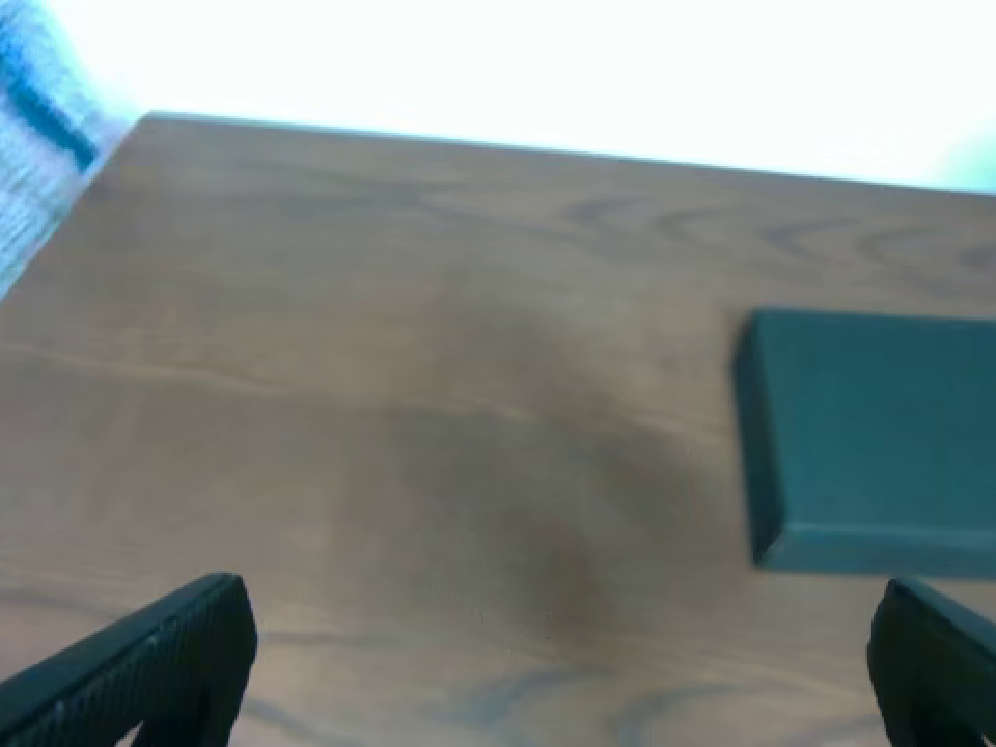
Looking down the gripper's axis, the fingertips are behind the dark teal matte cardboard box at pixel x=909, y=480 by 0.30 metres.
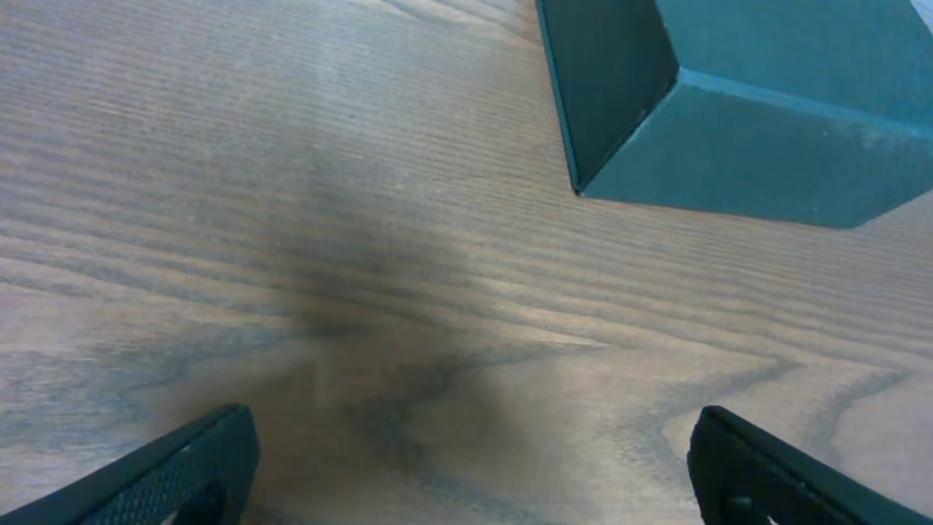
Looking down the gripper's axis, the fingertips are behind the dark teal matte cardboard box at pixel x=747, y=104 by 0.13 metres.
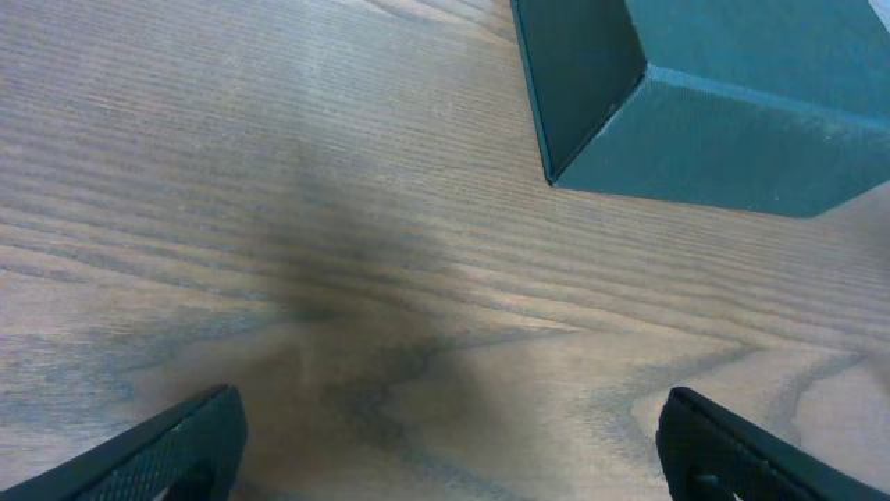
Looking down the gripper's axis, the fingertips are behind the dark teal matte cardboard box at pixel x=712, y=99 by 0.13 metres.
